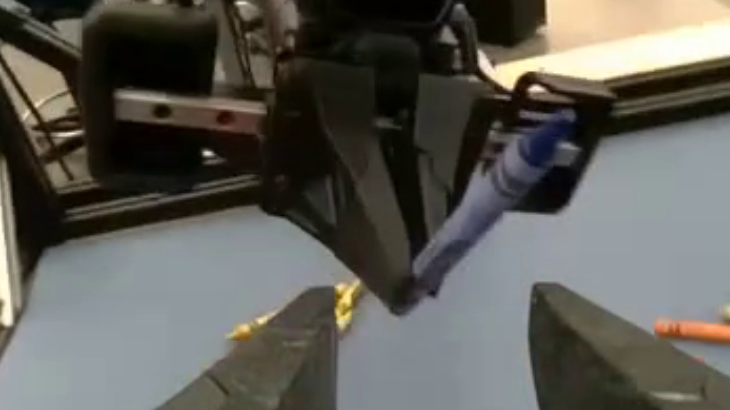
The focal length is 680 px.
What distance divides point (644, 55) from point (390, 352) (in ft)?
1.444

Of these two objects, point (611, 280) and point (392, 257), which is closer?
point (392, 257)

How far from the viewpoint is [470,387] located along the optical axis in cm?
40.9

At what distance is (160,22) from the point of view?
211 mm

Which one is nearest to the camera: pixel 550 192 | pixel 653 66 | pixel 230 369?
pixel 230 369

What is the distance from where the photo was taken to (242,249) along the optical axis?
0.568 metres

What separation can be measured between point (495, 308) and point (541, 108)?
235 mm

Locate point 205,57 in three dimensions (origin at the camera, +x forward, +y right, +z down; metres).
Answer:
(0.226, -0.052, -0.048)

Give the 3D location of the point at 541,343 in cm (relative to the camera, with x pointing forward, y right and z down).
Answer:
(10.0, 2.6, 2.0)

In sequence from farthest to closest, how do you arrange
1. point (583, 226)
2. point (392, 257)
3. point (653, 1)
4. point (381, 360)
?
point (653, 1)
point (583, 226)
point (381, 360)
point (392, 257)

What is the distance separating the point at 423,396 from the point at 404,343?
4.7 cm

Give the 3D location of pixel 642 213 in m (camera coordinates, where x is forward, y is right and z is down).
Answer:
(0.517, 0.209, 0.007)

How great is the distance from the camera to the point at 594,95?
9.70 inches

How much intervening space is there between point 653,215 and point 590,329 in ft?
1.525

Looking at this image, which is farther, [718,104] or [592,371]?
[718,104]

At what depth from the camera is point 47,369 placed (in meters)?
0.489

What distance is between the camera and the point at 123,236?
2.023 ft

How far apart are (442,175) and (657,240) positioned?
33.6 cm

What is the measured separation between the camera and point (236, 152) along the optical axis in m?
0.242

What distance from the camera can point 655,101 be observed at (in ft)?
2.037

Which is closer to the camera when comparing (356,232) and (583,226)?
(356,232)

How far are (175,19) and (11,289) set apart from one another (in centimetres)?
42.3

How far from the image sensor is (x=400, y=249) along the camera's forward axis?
7.50 inches
